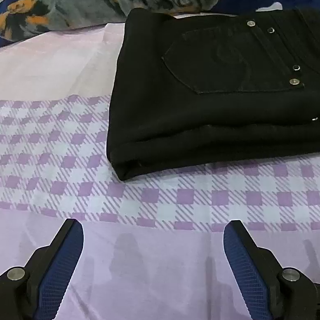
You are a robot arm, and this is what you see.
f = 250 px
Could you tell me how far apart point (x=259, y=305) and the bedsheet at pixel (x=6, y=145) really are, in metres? 0.253 metres
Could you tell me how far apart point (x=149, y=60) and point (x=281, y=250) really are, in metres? 0.202 metres
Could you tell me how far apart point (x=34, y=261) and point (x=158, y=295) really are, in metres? 0.091 metres
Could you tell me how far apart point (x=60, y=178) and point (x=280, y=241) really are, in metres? 0.176 metres
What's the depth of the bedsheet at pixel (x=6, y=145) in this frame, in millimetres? 225 millimetres
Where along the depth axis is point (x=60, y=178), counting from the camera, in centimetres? 19.9 centimetres
